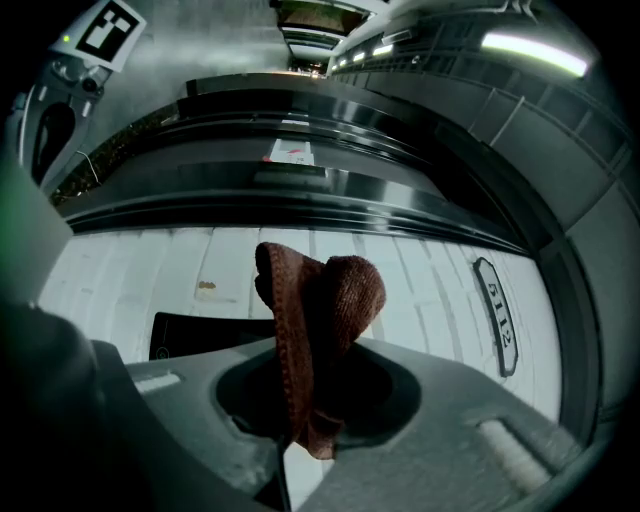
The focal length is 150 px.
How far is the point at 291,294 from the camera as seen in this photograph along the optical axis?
2.78 inches

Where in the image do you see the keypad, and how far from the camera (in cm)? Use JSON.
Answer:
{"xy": [199, 329], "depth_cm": 9.4}

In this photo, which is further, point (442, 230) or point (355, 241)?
point (442, 230)

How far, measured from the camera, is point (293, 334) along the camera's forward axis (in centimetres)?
6.5

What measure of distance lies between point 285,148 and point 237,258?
824 mm

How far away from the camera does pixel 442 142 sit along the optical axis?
1560 millimetres

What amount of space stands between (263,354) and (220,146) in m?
1.055

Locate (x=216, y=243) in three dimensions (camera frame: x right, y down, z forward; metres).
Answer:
(-0.126, -0.014, 0.161)

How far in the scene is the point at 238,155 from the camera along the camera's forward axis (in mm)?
625

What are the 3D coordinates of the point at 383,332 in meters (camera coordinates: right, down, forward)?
(0.069, 0.085, 0.149)

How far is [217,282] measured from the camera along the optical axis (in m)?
0.141

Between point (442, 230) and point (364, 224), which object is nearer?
point (364, 224)

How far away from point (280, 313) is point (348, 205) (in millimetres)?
160

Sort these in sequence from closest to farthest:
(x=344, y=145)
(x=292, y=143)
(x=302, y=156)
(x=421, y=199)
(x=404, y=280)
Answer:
(x=404, y=280)
(x=421, y=199)
(x=302, y=156)
(x=292, y=143)
(x=344, y=145)

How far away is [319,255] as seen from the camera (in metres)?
0.181

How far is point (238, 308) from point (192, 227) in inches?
5.07

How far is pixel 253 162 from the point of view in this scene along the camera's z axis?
0.190 metres

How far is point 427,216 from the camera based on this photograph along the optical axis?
0.215m

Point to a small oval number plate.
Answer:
[498, 314]

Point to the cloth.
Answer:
(318, 310)
